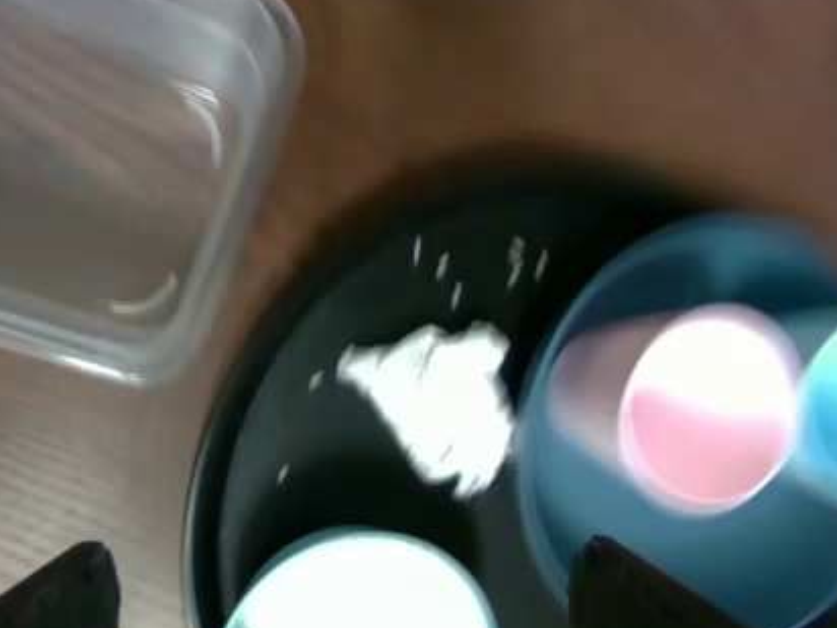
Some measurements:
On a centred gripper, which side is a bumper pad against the pink cup least needed, right or left?
left
Rotating the image by a full turn, which half holds the pink cup, right or left?
right
Of the right or left border of the picture, which does the light-blue bowl near (773, 555) sit nearer to?
right
